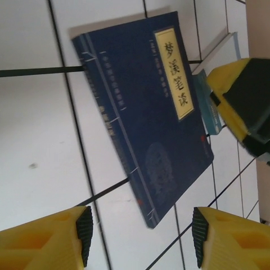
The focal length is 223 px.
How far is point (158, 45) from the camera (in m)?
0.21
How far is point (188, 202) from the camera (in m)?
0.28
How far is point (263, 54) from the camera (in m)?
0.46
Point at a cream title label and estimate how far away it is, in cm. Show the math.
Position in the image: (176, 73)
Endpoints: (164, 31), (186, 115)
Size in pixels = √((186 - 164)² + (115 - 31)²) = 87 px
Real size ≈ 9.2 cm
Depth = focal length · real size / size in pixels = 223 · 9.2 / 87 = 23.6 cm
